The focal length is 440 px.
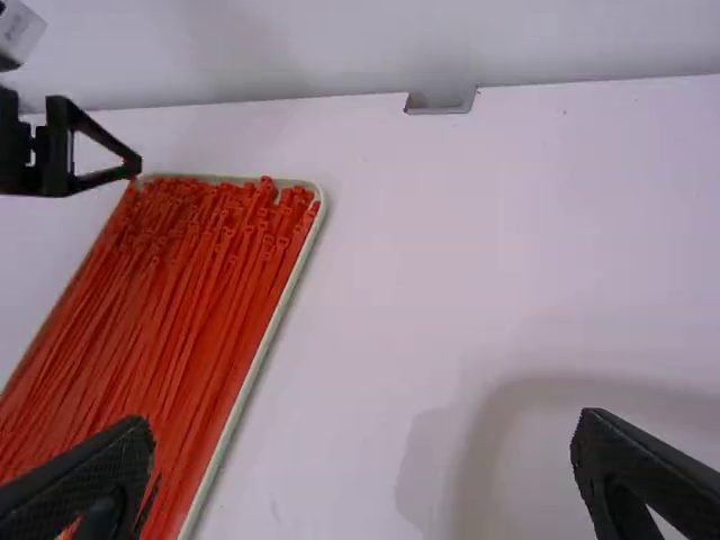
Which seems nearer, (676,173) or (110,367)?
(676,173)

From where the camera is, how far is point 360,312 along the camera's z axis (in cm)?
33.0

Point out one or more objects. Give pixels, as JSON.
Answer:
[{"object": "cable ties", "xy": [181, 326]}]

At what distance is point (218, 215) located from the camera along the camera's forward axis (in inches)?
16.56

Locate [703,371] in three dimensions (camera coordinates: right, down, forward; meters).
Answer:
(0.186, 0.053, 0.237)

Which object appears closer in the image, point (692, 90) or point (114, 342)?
point (692, 90)

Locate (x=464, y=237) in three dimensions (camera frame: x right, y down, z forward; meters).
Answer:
(0.077, -0.028, 0.330)

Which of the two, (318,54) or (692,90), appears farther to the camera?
(318,54)

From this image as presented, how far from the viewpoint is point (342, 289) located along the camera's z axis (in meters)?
0.345

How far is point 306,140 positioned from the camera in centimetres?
44.8

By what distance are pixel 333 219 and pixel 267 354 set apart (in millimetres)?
127

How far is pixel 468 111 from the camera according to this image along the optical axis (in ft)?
1.278

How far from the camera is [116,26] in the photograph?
514mm

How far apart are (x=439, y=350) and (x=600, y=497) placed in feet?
0.690

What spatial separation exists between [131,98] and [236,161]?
285 mm

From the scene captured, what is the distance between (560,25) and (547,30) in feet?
0.034

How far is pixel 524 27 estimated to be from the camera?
359 millimetres

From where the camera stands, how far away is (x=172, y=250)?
417 millimetres
